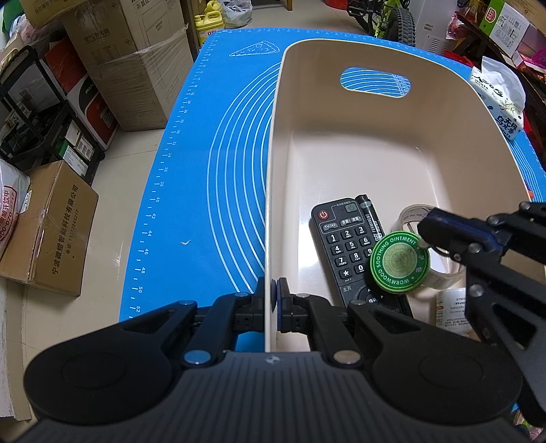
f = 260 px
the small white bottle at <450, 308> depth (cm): 18
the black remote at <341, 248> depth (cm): 22
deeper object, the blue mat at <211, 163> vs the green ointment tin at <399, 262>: blue mat
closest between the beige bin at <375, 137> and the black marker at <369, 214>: black marker
